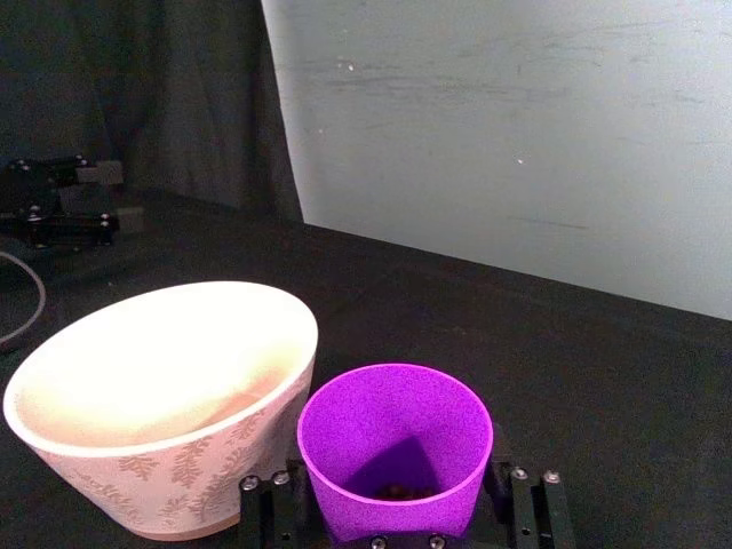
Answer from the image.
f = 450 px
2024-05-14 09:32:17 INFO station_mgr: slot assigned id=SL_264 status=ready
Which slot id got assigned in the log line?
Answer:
SL_264
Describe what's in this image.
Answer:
A gripper holds a purple cup with something dark at the bottom, next to a wide pale bowl-like container with a leafy pattern on a black surface, with a grey panel behind and another robot gripper at the left.
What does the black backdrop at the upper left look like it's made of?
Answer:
It looks like draped fabric, probably a dark cloth curtain.
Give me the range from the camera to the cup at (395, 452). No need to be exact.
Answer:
16 cm
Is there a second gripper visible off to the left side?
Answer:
Yes, at the left edge.
